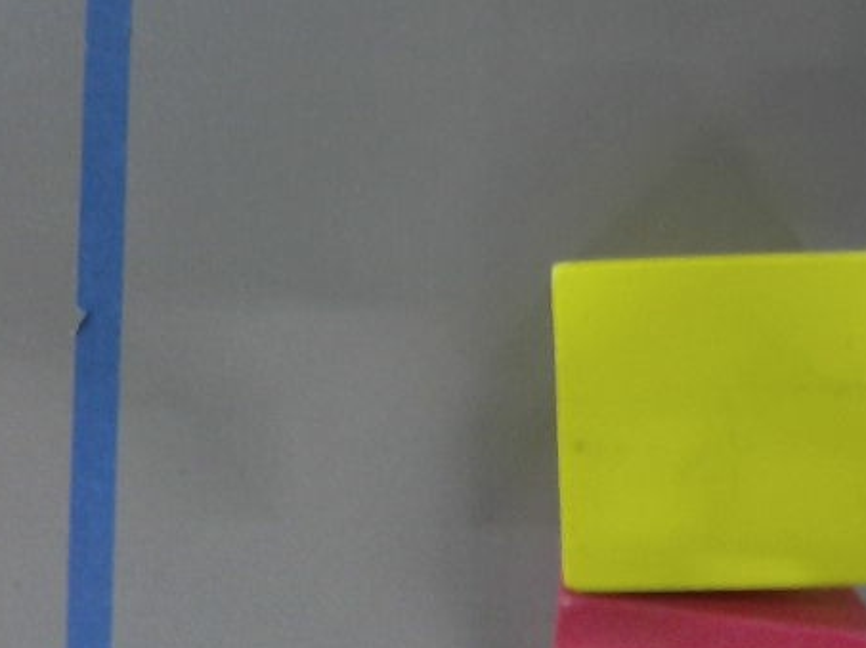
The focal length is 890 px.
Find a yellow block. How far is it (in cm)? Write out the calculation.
Position in the image: (733, 444)
Endpoints: (725, 256), (737, 588)
Size in pixels = √((737 − 725)² + (588 − 256)²) = 332 px
Actual size ≈ 5.0 cm
Distance = focal length × actual size / size in pixels = 890 × 5.0 / 332 = 13.4 cm
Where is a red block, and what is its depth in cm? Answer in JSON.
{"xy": [780, 645], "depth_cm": 13.1}
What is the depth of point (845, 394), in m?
0.133
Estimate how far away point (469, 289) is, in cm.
18.6
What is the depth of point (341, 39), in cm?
18.9
